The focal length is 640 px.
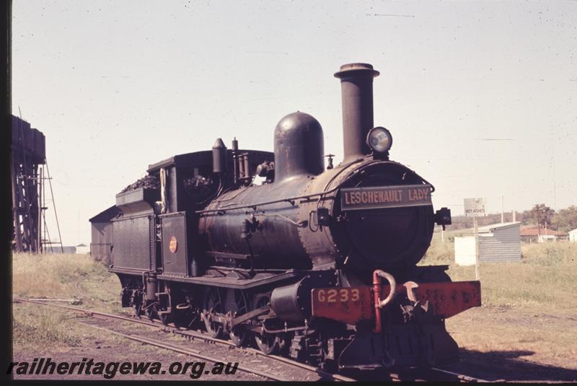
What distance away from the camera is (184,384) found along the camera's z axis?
7.66 m

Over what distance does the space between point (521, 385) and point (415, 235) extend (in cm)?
256

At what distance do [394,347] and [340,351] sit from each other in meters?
0.70

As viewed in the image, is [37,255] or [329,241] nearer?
[329,241]

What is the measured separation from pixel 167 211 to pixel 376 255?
237 inches

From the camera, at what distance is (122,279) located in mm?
17594

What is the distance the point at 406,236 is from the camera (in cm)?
890

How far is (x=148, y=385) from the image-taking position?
7.57 meters

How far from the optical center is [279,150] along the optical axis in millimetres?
10320

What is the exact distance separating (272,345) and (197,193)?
4274 millimetres

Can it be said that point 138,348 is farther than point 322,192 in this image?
Yes

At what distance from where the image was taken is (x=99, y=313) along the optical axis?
52.6 ft

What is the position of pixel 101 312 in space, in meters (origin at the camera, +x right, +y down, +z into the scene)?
(-4.81, 3.08, 16.50)

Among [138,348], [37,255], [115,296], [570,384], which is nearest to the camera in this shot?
[570,384]

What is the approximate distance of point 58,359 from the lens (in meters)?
9.70

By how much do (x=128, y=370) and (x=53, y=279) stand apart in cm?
1788

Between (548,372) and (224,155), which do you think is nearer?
(548,372)

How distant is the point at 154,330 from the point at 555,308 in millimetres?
9352

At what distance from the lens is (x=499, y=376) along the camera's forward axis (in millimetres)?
8398

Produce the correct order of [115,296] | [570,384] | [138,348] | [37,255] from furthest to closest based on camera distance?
[37,255] > [115,296] > [138,348] > [570,384]

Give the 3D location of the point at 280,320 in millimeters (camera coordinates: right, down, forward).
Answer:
(-115, 1934, 9719)

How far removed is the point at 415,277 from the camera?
8992 mm

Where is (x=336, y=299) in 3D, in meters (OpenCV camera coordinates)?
(0.59, 1.31, 7.93)
